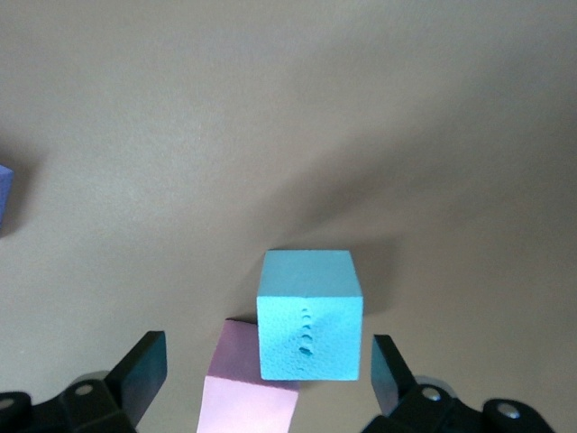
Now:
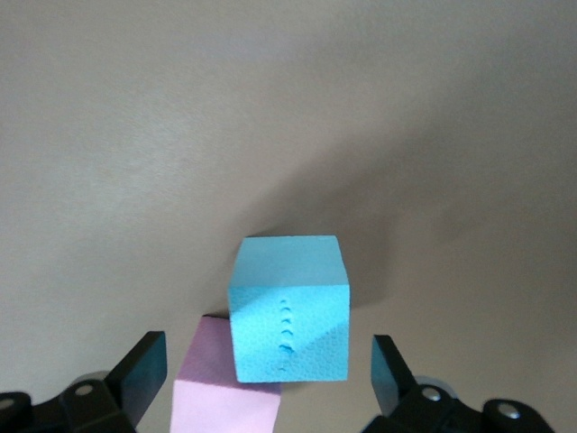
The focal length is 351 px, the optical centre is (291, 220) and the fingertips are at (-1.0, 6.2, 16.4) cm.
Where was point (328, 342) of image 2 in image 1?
[342, 346]
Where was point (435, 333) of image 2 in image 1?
[438, 337]
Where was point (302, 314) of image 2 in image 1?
[320, 321]
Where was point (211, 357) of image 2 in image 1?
[235, 357]
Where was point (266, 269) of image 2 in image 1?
[289, 280]
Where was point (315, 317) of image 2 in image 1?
[332, 324]
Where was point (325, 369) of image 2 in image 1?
[338, 370]
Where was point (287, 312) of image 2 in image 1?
[307, 319]
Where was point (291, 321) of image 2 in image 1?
[310, 327]
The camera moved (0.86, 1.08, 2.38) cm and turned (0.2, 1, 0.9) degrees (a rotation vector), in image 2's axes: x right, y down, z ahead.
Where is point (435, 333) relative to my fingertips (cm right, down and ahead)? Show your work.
Match in image 1: (438, 337)
Lens distortion: small
With the camera's turn undone = (438, 337) rotated by (-0.2, -1, -0.9) degrees = (433, 335)
Parallax in x = 433 − 435 = -2 px, too small to triangulate
Depth by eye ≈ 24.7 cm
Right of the camera = (x − centre x) × depth ÷ focal length = (435 − 291) × 24.7 ÷ 351 = 10.1 cm
Down from the camera = (y − centre y) × depth ÷ focal length = (333 − 220) × 24.7 ÷ 351 = 8.0 cm
Offset = (right, down, depth) − fingertips = (10.1, 8.0, 24.7) − (-1.0, 6.2, 16.4) = (11.1, 1.8, 8.3) cm
Is that point where the fingertips would close? no
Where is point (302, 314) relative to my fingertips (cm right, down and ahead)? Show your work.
Match in image 1: (320, 321)
Lens distortion: small, but the point shifts too little to triangulate reliably
Depth by eye ≈ 17.1 cm
Right of the camera = (x − centre x) × depth ÷ focal length = (302 − 291) × 17.1 ÷ 351 = 0.5 cm
Down from the camera = (y − centre y) × depth ÷ focal length = (314 − 220) × 17.1 ÷ 351 = 4.6 cm
Offset = (right, down, depth) − fingertips = (0.5, 4.6, 17.1) − (-1.0, 6.2, 16.4) = (1.5, -1.6, 0.7) cm
Is that point where the fingertips would close? maybe
